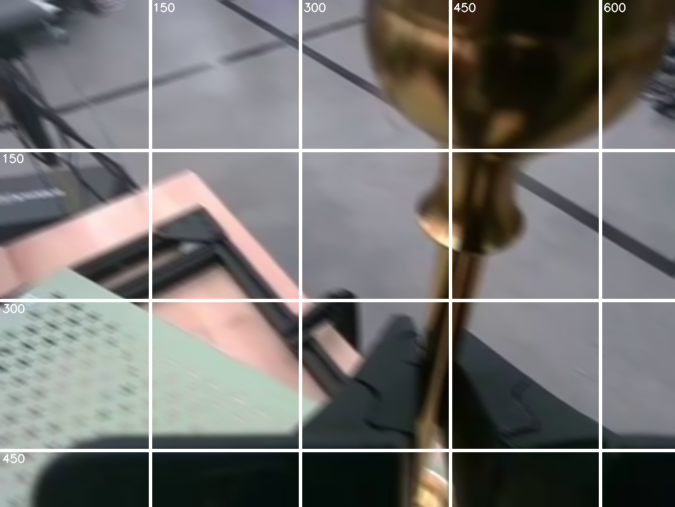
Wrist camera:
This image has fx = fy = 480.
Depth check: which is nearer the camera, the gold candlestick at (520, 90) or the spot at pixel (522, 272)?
The gold candlestick at (520, 90)
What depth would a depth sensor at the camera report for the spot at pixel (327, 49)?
2645 millimeters
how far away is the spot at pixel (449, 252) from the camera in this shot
72 millimeters
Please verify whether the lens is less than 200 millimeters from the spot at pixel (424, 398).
Yes
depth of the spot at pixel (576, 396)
1150 millimeters
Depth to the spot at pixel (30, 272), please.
529 millimeters
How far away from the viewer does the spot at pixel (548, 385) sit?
1180 millimeters
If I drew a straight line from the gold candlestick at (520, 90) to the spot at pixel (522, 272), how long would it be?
1513 millimeters
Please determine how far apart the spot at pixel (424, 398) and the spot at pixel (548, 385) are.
1255 millimeters
